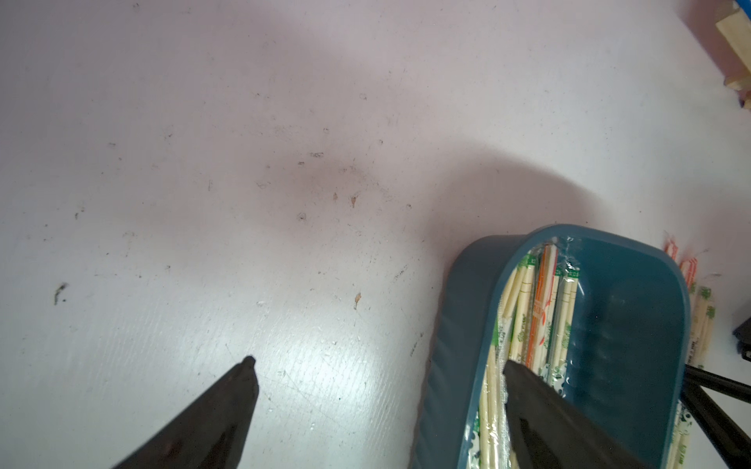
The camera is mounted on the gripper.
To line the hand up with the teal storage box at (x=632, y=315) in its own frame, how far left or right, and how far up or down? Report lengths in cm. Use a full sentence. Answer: It's 20.5 centimeters to the right and 6.3 centimeters down in the gripper's frame.
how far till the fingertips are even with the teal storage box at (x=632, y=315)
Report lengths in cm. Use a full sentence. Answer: In the gripper's forward direction, the gap from the tips to the teal storage box measures 9.6 centimeters.
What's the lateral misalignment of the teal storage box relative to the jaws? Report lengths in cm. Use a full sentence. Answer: To be in line with the teal storage box, the fingertips should slide 20.5 centimeters to the right.
